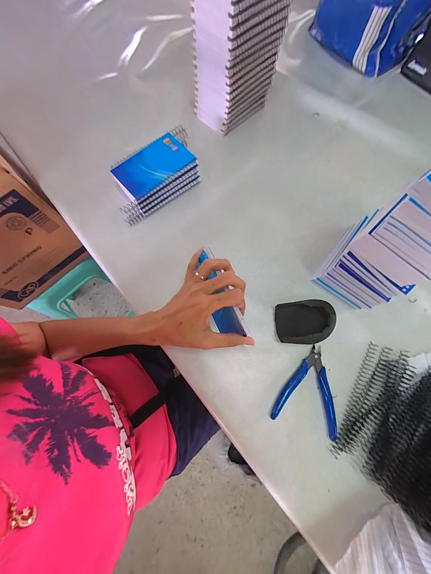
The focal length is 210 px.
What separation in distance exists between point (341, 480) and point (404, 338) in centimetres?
22.4

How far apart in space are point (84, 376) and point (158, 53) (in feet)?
2.249

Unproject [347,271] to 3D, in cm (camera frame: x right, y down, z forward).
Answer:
(18.5, -2.1, 30.7)

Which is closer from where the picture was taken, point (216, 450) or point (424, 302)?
point (424, 302)

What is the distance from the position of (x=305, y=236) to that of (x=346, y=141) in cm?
24.2

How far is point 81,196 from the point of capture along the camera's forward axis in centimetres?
39.9

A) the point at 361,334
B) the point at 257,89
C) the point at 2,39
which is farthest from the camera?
the point at 2,39

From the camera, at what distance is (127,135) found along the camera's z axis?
1.670 feet

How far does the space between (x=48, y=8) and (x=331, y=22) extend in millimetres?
688

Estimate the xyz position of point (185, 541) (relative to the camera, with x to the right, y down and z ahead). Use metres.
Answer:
(-0.126, 1.059, 0.841)

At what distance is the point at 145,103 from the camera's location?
1.485 feet

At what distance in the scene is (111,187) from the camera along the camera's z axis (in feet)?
1.314

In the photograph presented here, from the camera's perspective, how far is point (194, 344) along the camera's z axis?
0.895 feet

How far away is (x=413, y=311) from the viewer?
34.9cm

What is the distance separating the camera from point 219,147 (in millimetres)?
434

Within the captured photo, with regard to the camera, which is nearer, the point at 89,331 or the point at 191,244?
the point at 89,331

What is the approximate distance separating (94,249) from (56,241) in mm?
228

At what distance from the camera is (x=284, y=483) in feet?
0.920

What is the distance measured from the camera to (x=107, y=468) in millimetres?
215

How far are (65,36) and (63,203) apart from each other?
52.7 centimetres

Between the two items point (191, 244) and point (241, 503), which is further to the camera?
point (241, 503)

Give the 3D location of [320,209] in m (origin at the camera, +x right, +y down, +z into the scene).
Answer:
(0.192, -0.142, 0.405)

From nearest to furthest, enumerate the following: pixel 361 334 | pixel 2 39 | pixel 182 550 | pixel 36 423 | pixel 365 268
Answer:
pixel 36 423 → pixel 365 268 → pixel 361 334 → pixel 2 39 → pixel 182 550
